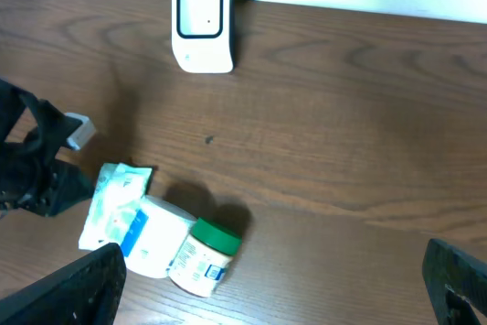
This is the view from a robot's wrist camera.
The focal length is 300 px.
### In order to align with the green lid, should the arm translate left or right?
Left.

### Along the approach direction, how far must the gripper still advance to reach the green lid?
228 mm.

